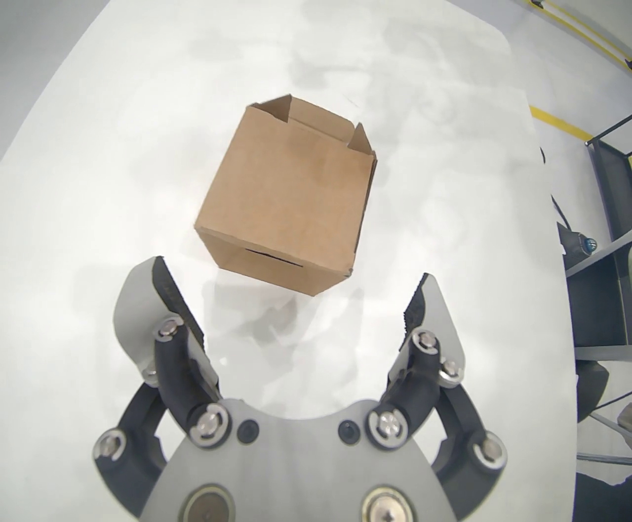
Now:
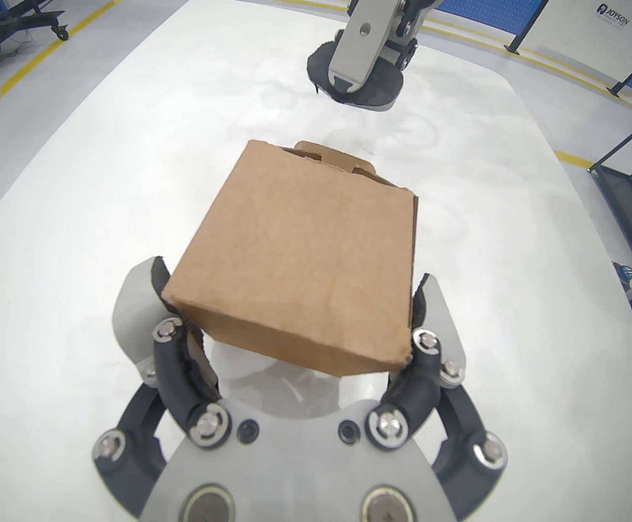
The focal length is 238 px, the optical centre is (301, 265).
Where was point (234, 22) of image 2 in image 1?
out of view
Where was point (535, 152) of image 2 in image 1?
[518, 122]
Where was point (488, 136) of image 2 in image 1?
[475, 101]
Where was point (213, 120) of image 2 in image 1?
[213, 66]
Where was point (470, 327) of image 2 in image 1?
[416, 267]
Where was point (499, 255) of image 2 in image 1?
[455, 214]
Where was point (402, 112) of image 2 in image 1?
[396, 69]
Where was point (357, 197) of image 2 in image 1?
[328, 156]
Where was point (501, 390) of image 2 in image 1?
hidden
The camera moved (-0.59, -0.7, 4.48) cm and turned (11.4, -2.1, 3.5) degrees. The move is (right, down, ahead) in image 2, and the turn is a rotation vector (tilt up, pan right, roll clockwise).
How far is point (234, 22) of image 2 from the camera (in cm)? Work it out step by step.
Match in image 1: out of view, so can't triangulate
Estimated depth: about 33.7 cm
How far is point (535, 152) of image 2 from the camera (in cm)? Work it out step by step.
Match in image 1: (518, 122)
Lens distortion: too large to triangulate
Estimated depth: about 30.7 cm
